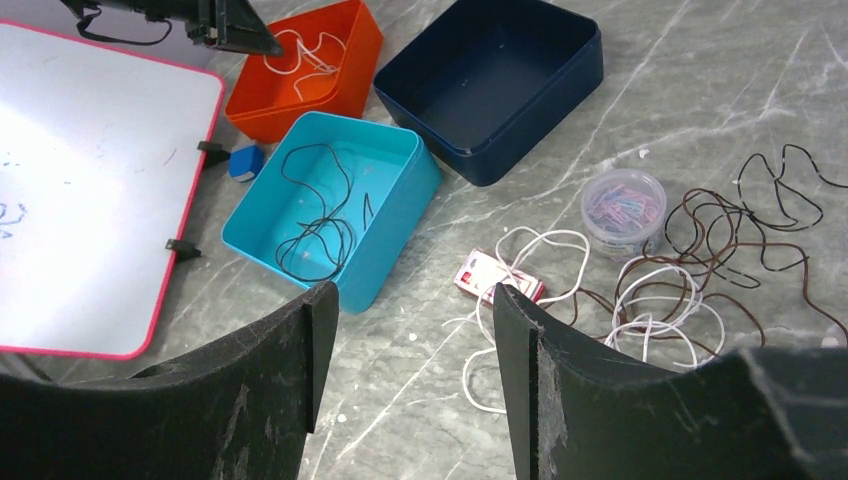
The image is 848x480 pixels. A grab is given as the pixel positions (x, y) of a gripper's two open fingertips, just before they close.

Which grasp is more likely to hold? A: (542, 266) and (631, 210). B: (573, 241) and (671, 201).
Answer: B

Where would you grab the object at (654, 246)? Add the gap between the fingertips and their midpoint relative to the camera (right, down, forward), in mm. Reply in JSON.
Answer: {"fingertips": [[570, 225], [679, 223]], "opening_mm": 80, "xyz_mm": [151, -11, 342]}

